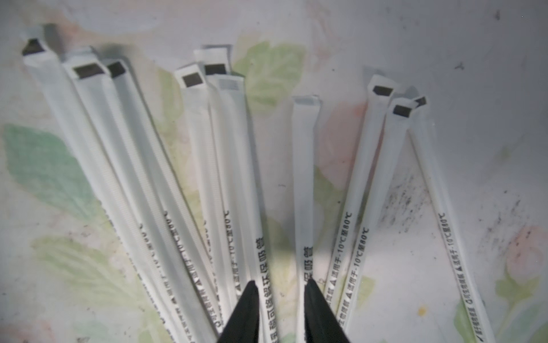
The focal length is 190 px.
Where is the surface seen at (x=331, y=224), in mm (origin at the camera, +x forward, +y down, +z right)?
(121, 28, 35)

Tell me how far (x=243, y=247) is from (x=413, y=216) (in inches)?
4.37

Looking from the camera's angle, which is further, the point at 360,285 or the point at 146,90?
the point at 360,285

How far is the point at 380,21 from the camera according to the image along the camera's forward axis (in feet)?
0.340

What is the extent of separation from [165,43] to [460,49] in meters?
0.162

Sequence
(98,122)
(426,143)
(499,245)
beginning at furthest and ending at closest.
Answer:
(499,245) > (426,143) > (98,122)

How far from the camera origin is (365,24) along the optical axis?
0.103 metres

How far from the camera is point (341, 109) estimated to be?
0.359 feet

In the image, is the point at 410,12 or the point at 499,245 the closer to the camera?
the point at 410,12

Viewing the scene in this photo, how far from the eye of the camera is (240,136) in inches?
4.04

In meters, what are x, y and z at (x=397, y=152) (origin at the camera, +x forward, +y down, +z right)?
(0.117, -0.014, 0.074)

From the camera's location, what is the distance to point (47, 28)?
0.088 m

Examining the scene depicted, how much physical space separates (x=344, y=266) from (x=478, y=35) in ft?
0.493

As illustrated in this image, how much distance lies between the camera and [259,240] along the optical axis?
0.370 feet

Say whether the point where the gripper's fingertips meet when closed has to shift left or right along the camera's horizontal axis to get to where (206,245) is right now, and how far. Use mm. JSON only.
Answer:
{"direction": "left", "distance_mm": 41}

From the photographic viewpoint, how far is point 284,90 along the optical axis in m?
0.104

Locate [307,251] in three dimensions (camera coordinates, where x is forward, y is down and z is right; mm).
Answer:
(122, 44, 20)

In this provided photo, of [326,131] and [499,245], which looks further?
[499,245]

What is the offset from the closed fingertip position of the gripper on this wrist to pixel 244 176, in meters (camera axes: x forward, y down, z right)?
(0.011, -0.051, -0.018)

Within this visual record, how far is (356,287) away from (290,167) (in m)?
0.089

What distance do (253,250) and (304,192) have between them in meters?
0.044

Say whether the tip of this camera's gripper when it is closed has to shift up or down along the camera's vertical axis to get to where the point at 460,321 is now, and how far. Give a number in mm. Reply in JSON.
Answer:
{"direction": "down", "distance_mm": 52}

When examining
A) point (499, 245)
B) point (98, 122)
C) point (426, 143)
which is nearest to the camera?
point (98, 122)

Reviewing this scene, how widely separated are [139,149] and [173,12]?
6.5cm

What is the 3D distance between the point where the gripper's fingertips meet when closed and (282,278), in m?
0.030

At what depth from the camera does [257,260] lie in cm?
11.4

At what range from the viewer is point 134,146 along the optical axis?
9.8 cm
